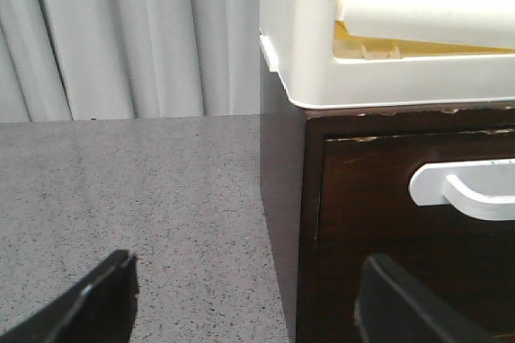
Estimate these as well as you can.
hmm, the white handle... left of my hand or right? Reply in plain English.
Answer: Relative to the end effector, the white handle falls on the right.
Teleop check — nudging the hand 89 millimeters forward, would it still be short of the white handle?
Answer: Yes.
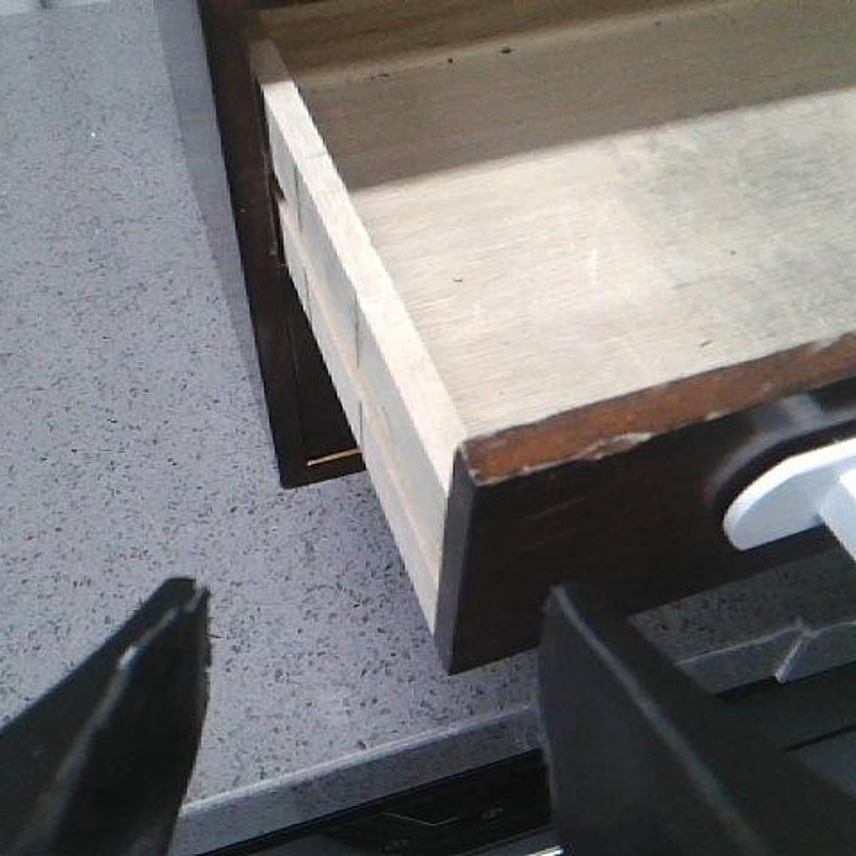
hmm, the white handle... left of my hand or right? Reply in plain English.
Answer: Relative to the end effector, the white handle falls on the right.
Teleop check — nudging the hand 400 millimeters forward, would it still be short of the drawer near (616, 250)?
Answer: No.
